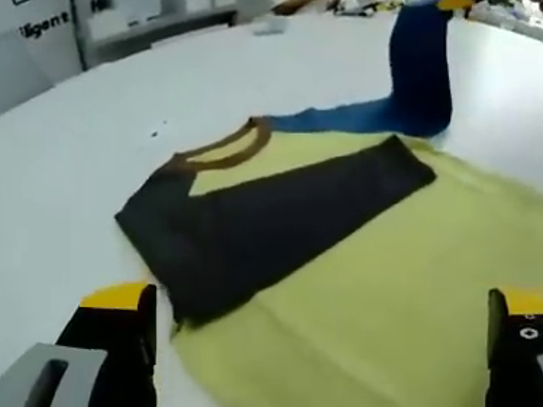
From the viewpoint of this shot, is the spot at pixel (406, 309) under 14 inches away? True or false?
true
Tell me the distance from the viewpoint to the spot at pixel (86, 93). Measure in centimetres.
61.3 centimetres
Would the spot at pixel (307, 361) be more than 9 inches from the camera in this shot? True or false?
false
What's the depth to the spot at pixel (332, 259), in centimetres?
24.5 centimetres
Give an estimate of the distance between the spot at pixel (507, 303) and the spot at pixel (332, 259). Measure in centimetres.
16.6 centimetres
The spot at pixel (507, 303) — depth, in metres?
0.083 metres
